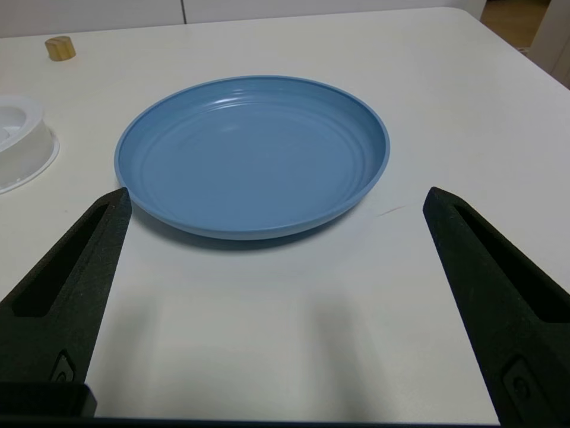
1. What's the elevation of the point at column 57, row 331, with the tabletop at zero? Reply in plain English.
Its height is 12 cm.
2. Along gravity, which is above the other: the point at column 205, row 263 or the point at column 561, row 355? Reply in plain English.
The point at column 561, row 355 is higher.
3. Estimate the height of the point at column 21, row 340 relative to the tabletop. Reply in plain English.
Its height is 13 cm.
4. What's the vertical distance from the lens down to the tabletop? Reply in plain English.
The camera is at 19 cm.
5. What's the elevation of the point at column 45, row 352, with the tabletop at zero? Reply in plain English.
It's 12 cm up.
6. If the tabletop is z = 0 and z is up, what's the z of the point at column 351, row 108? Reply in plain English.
Its height is 2 cm.
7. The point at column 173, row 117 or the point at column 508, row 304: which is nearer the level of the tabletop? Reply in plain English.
The point at column 173, row 117 is lower.
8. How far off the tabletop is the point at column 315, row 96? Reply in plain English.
It's 2 cm up.
